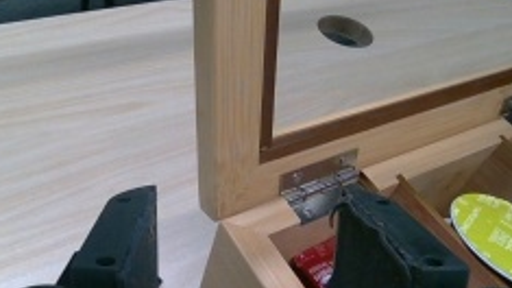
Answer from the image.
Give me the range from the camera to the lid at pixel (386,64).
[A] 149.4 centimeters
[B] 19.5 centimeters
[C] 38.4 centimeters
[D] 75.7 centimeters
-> [C]
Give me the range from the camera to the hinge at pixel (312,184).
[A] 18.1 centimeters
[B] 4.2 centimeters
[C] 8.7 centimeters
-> [A]
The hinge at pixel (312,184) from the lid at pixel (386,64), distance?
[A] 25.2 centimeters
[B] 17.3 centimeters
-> [A]
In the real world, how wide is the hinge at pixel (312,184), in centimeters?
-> 1.7 centimeters
